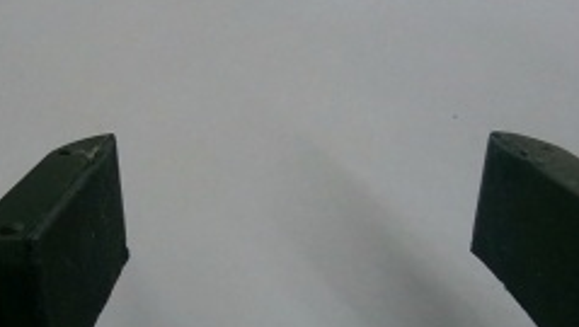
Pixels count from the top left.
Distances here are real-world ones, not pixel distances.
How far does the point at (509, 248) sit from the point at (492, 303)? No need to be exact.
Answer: 0.04 meters.
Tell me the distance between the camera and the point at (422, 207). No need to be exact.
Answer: 0.15 meters.
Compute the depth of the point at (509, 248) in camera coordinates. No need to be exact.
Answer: 0.10 meters.
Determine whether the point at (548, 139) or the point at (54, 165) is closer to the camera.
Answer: The point at (54, 165).
